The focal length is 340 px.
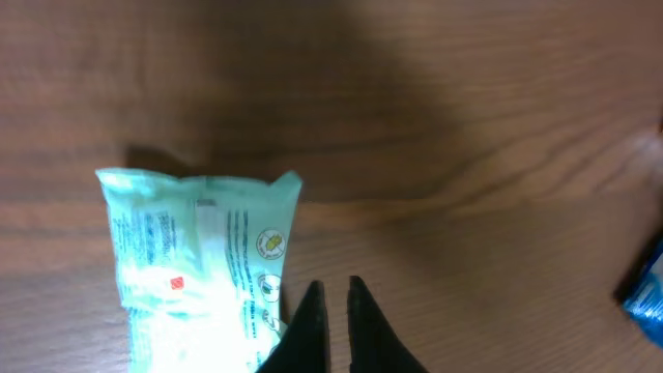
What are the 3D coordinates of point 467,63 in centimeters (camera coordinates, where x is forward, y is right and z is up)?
(23.5, 9.8, 8.5)

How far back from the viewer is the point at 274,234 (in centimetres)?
17.7

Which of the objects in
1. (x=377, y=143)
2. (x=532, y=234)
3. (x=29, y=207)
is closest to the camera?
(x=29, y=207)

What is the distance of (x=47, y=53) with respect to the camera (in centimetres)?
15.3

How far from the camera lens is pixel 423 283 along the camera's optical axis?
21.1 cm

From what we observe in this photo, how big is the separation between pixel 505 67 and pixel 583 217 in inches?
5.27

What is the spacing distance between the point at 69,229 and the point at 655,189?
432 mm

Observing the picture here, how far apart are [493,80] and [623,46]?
0.517 feet

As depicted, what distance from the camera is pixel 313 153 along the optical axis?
19.3 centimetres

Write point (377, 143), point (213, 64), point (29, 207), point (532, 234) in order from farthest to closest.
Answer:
point (532, 234)
point (377, 143)
point (213, 64)
point (29, 207)

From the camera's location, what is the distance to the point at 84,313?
0.496ft

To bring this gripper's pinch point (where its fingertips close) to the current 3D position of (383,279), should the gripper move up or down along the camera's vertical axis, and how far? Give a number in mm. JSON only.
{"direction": "down", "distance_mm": 22}

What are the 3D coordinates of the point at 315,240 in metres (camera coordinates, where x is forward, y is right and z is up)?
(0.190, -0.007, -0.031)

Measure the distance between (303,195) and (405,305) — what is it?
93 millimetres

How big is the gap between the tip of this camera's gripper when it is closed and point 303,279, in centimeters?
9.4

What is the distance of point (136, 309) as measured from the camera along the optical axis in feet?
0.517

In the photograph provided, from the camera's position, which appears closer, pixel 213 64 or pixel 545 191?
pixel 213 64

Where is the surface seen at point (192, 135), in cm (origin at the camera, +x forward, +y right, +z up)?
(17.2, -7.0, 2.6)

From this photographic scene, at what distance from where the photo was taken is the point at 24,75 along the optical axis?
150 millimetres

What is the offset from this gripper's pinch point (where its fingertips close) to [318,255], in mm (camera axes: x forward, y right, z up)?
(95, -5, -5)

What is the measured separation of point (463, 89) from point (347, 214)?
12.2cm

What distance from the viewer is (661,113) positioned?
1.001 feet

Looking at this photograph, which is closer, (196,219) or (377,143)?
(196,219)

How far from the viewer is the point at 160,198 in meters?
0.155

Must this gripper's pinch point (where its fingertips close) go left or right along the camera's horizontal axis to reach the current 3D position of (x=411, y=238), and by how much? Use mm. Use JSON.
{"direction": "right", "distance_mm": 52}

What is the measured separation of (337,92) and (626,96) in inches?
10.70

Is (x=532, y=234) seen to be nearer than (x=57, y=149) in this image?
No
